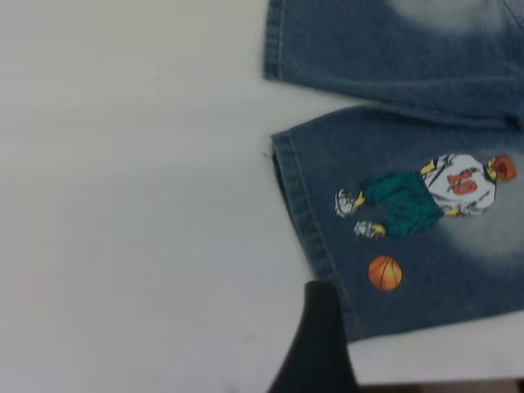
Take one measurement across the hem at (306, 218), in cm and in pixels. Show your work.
True span: about 18.9 cm
Endpoints: (275, 134), (352, 342)
Apparent span = sqrt((352 - 275)^2 + (342 - 134)^2) = 222 px
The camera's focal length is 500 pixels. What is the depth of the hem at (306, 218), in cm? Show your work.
Distance = focal length * true span / apparent span = 500 * 18.9 / 222 = 42.6 cm
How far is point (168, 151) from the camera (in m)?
0.440
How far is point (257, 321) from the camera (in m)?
0.377
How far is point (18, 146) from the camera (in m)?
0.432
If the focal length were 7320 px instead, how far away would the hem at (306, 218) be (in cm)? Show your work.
Distance = focal length * true span / apparent span = 7320 * 18.9 / 222 = 623.2 cm
